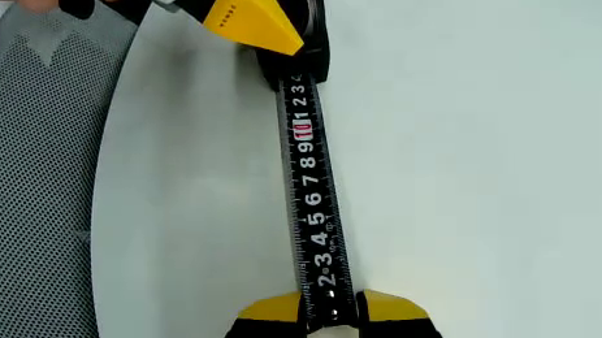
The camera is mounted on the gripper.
Give me the range from the camera to the tape measure. Answer: 4.7in
How far should the jaws open to grab the tape measure? Answer: 0.9in
